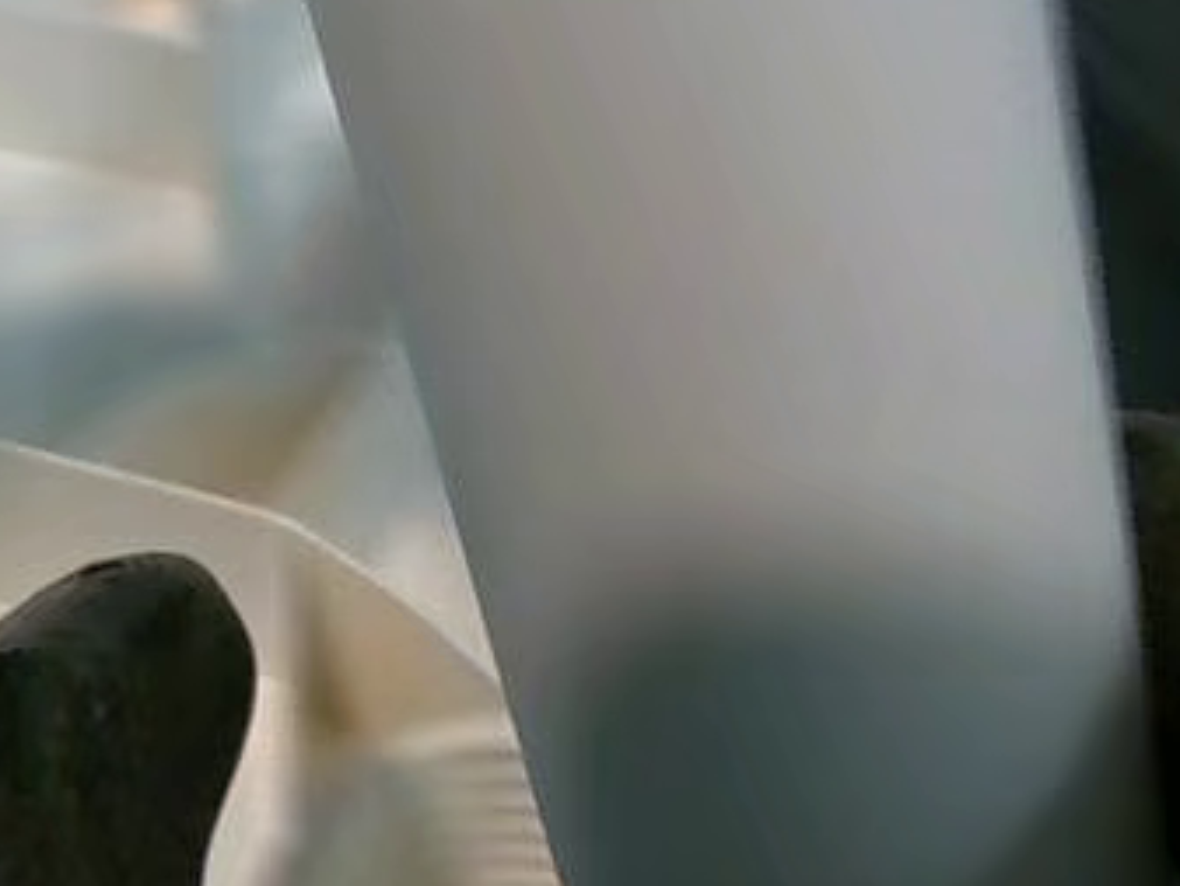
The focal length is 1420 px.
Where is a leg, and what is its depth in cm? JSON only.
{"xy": [740, 428], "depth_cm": 6.8}
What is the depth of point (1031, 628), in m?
0.071
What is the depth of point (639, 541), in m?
0.070
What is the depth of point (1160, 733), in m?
0.076
